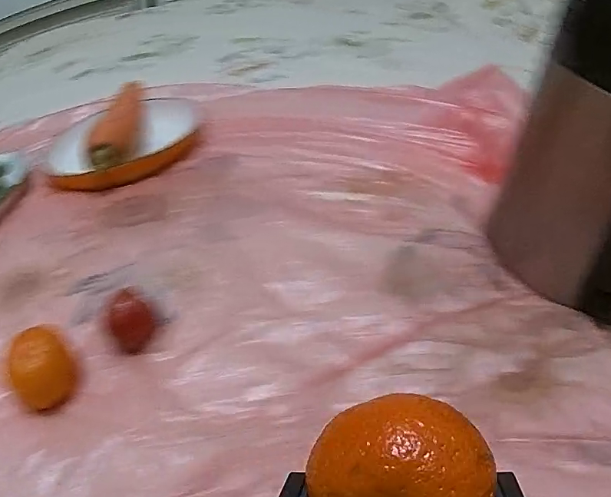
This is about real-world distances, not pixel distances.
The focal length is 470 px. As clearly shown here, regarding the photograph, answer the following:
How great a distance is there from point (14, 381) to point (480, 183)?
38.9 cm

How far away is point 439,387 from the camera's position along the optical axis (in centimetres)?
21.9

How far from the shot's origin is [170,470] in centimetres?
19.3

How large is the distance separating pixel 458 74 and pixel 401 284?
50.7 centimetres

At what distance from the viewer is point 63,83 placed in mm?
682

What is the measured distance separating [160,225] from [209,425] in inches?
6.89

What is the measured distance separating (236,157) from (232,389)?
254 millimetres

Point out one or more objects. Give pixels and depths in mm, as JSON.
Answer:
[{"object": "loose mandarin", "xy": [42, 369], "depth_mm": 218}, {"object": "small red fruit", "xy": [130, 323], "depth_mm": 245}, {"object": "orange-rimmed plate", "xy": [165, 146], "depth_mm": 428}, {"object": "pink plastic sheet", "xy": [318, 276], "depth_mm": 289}]

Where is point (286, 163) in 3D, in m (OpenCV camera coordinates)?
(-0.018, -0.074, 0.407)

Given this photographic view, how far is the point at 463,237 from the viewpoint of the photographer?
0.342m

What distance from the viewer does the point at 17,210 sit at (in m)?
0.380

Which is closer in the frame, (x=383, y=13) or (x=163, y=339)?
(x=163, y=339)

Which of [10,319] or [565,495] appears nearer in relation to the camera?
[565,495]

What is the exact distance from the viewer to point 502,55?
2.545 ft

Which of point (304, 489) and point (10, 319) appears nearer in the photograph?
point (304, 489)

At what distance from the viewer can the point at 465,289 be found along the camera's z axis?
0.934 ft

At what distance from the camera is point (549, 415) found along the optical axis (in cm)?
20.3

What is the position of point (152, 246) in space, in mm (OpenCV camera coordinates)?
(-106, -5, 318)
